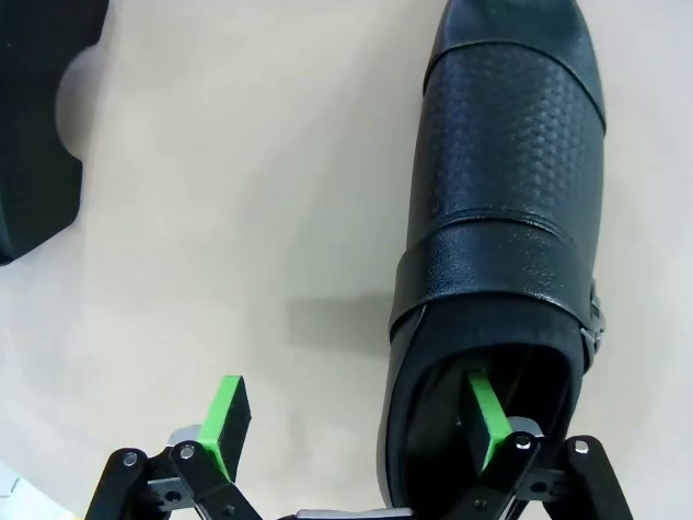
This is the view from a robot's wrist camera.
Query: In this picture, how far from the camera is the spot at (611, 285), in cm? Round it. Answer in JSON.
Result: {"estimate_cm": 18}
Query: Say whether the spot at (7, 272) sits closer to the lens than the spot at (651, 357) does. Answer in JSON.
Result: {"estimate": false}
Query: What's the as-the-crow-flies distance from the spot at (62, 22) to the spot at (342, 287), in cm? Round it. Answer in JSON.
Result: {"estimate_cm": 23}
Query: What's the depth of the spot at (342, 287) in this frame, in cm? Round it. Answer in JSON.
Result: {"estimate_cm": 20}
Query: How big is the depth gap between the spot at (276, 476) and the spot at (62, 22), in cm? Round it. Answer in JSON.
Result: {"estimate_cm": 9}
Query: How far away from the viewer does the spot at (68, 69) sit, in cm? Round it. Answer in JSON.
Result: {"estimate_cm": 20}
